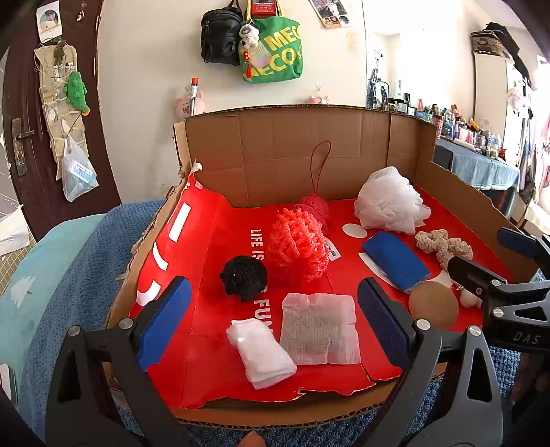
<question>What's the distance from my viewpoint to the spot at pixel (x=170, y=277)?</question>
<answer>6.1 inches</answer>
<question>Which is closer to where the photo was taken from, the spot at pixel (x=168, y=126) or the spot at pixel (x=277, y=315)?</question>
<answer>the spot at pixel (x=277, y=315)</answer>
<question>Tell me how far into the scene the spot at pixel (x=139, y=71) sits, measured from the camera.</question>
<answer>33.4 inches</answer>
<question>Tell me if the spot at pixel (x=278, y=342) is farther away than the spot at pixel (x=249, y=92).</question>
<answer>no</answer>
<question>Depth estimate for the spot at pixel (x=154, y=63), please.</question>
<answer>33.2 inches</answer>
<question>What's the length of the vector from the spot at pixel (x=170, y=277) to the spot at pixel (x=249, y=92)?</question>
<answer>46.0 inches</answer>
